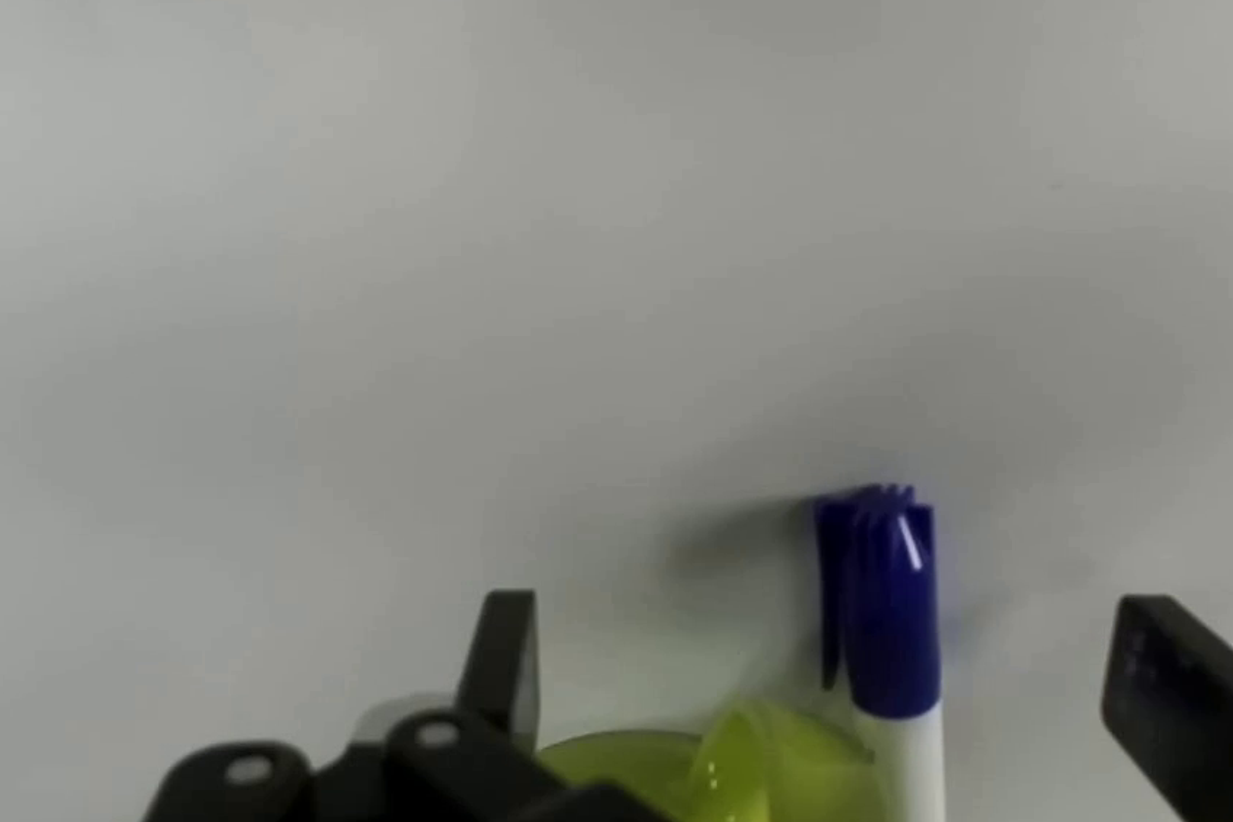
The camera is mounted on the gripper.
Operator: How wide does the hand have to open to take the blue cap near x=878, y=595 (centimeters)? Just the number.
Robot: 1.9
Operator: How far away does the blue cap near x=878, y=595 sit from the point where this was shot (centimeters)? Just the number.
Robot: 17.8
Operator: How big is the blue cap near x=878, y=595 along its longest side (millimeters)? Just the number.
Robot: 41
